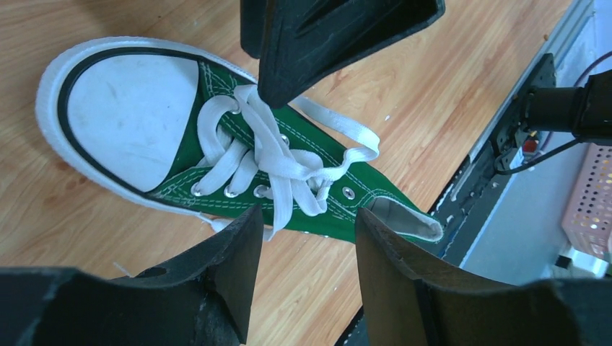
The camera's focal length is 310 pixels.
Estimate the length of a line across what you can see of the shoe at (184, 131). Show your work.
Real size ~ 24.8 cm
Edges: (40, 82), (430, 216)
Size in the image = sqrt((430 - 40)**2 + (216 - 82)**2) = 412 px
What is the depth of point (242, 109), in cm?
16.5
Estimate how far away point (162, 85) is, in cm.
14.7
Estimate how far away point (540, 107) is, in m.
0.434
